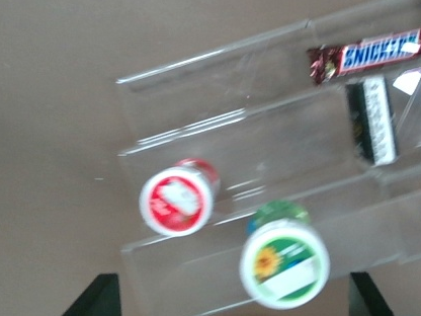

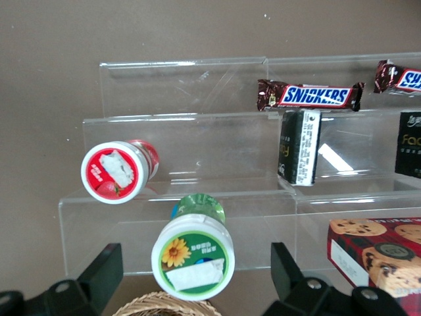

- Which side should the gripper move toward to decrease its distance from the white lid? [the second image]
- Left.
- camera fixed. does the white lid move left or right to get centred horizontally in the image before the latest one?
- Left.
